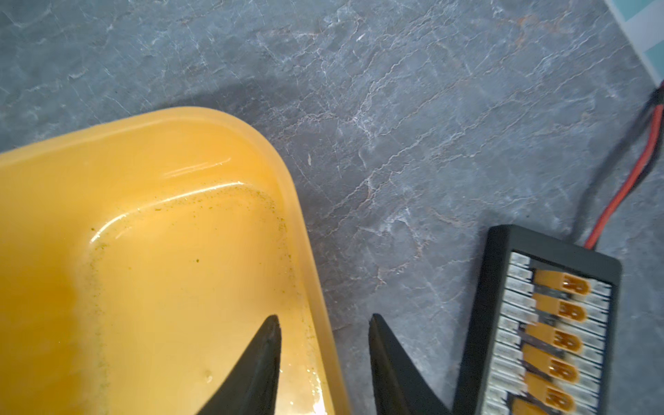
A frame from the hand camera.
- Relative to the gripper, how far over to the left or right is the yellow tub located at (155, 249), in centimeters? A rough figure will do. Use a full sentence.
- The arm's lateral step to align the jaws with the yellow tub located at (155, 249) is 11 cm to the left.
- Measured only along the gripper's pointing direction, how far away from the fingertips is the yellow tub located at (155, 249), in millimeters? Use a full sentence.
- Along where the gripper points, the separation between its tips and the yellow tub located at (155, 249) is 58 mm.
